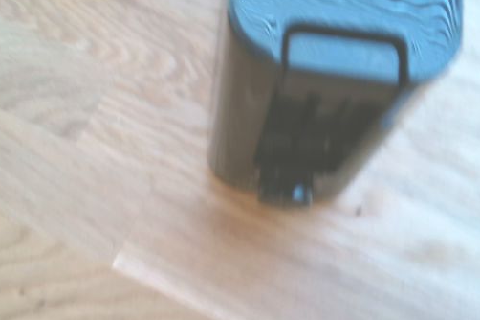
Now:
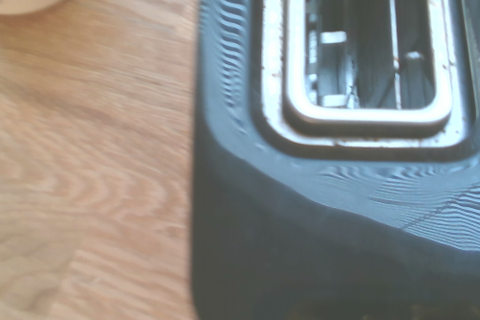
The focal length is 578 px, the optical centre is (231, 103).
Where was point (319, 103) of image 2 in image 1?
out of view
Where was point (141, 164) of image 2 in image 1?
[157, 37]
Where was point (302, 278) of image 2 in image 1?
[296, 13]
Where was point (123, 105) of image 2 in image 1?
out of view
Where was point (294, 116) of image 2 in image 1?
out of view
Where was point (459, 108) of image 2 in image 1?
out of view
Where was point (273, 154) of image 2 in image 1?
out of view
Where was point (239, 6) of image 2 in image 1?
out of view
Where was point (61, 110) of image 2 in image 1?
out of view
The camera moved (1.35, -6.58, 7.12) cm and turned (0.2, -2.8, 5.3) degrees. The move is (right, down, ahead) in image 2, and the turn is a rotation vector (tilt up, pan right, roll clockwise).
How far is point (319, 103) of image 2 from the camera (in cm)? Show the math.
In image 1: out of view, so can't triangulate
Estimated depth ≈ 13.7 cm
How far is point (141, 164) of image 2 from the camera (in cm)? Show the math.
In image 1: (157, 37)
Lens distortion: small
With the camera's turn undone = (157, 37) rotated by (-0.2, 2.8, -5.3) degrees = (180, 45)
Shift in y = 45 - 164 = -119 px
Pixels from centre = 45 - 103 = -58 px
Depth = (focal length · move down - pixels from centre · move ahead) / shift = (578 · (-6.58) - (-58) · 7.12) / (-119) = (-3803.24 - (-412.96)) / (-119) = -3390.28 / (-119) = 28.5 cm
